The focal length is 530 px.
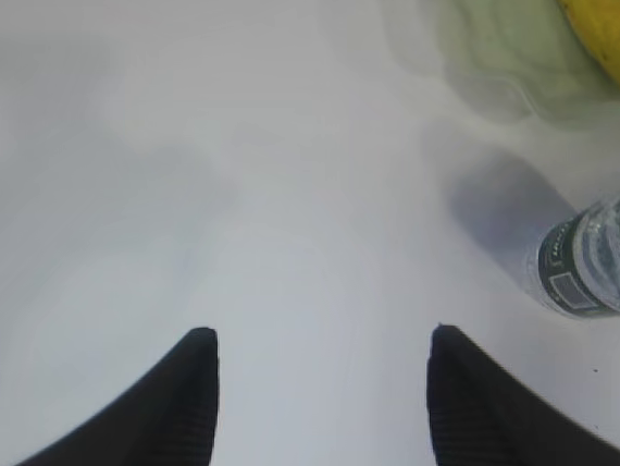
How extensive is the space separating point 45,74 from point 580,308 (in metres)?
0.391

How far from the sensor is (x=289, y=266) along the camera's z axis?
0.358 m

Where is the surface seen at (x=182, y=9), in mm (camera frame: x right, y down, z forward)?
(-95, -166, 399)

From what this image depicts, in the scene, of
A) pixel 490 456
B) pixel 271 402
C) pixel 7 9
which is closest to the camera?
pixel 490 456

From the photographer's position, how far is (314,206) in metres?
0.365

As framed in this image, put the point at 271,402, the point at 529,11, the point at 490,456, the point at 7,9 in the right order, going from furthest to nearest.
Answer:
the point at 7,9, the point at 529,11, the point at 271,402, the point at 490,456

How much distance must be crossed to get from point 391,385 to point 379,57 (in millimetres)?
225

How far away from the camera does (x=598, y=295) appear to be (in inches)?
10.17

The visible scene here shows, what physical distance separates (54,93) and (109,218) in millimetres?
105

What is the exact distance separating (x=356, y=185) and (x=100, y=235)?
0.180 meters

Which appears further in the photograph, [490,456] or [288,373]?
[288,373]

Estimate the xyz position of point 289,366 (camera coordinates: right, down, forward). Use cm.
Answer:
(-1.3, 8.6, 34.7)

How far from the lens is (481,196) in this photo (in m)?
0.357

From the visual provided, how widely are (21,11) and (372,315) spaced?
13.65 inches

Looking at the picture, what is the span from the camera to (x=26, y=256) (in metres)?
0.374

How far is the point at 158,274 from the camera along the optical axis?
0.364 meters

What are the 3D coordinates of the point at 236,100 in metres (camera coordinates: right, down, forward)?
(-0.053, -0.095, 0.383)

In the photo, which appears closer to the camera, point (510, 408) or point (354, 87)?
point (510, 408)

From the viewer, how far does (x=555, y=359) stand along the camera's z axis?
0.335 meters

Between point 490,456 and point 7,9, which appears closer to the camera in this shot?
point 490,456

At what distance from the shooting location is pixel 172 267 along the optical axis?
0.364 m

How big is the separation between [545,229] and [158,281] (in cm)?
25.9

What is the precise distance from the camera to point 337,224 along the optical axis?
36.1 centimetres
